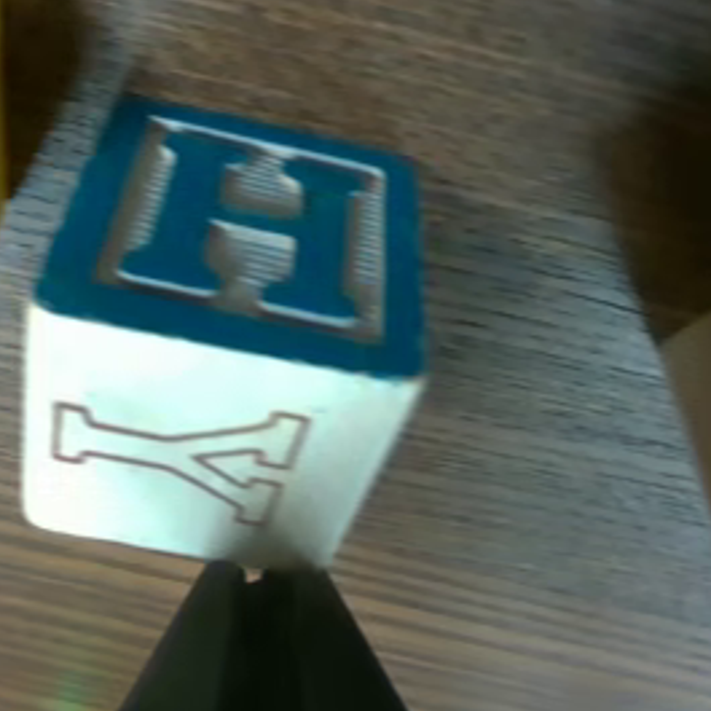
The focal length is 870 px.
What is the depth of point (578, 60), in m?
0.078
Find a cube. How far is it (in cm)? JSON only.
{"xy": [224, 344], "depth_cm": 6.7}
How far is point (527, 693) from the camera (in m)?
0.171
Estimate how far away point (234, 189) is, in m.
0.078
